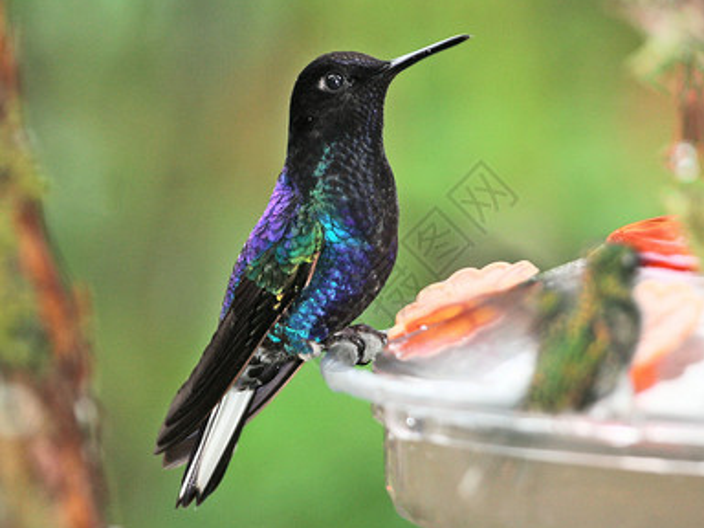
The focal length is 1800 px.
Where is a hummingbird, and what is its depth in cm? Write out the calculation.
Pixel: (299, 263)
Edge pixels: (186, 505), (446, 39)
Size in pixels = sqrt((446 - 186)**2 + (505 - 39)**2) = 534 px
Actual size ~ 11.3 cm
Depth = focal length * actual size / size in pixels = 1800 * 11.3 / 534 = 38.1 cm
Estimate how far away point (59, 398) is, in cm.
30.4
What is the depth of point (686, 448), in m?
0.256
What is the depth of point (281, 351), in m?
0.393
